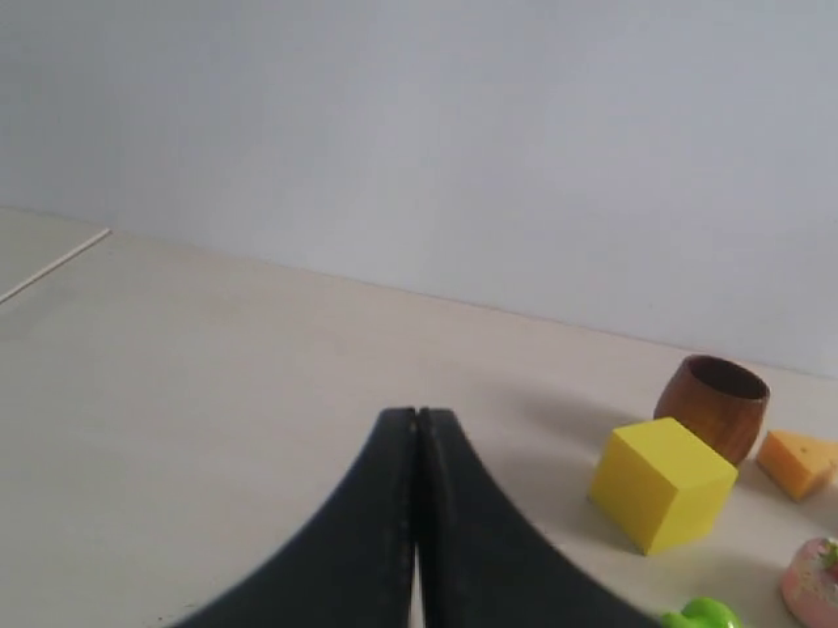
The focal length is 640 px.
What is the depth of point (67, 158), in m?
0.686
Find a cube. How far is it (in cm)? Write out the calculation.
Location: (661, 483)
Opposite edges: (608, 444), (712, 528)
Size in pixels = √((712 - 608)² + (528 - 444)²) = 134 px
True size ≈ 8.9 cm
Distance = focal length × true size / size in pixels = 640 × 8.9 / 134 = 42.5 cm
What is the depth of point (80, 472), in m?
0.399
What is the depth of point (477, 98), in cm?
61.2
